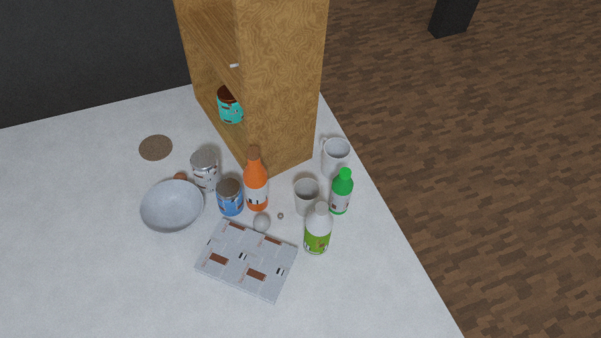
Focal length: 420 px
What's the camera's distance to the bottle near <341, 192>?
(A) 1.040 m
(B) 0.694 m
A
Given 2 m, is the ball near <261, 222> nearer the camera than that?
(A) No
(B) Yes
B
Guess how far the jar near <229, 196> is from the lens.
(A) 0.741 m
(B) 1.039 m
B
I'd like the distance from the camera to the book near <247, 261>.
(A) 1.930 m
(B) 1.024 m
B
